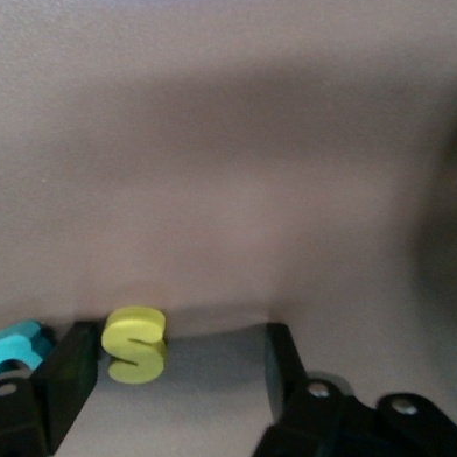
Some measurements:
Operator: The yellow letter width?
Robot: The yellow letter: about 2.0 centimetres.
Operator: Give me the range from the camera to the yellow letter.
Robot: 14.3 centimetres or so.
